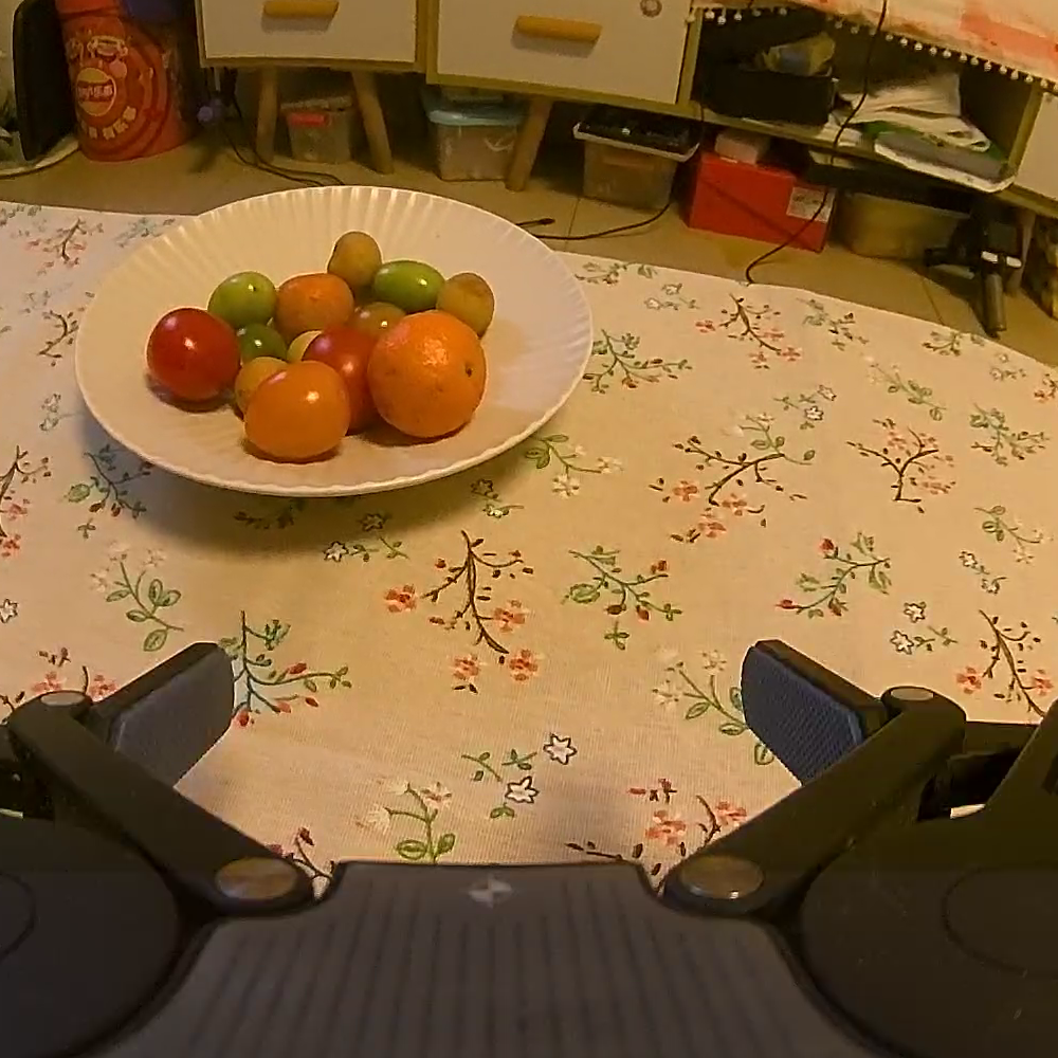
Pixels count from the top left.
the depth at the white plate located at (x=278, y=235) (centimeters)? 35.8cm.
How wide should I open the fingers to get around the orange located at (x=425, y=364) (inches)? 1.5in.
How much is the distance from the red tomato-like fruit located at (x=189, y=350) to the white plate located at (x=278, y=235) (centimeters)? 11.5cm.
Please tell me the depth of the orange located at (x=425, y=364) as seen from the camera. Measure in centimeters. 25.7cm.
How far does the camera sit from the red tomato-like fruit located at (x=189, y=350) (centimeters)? 26.6cm.
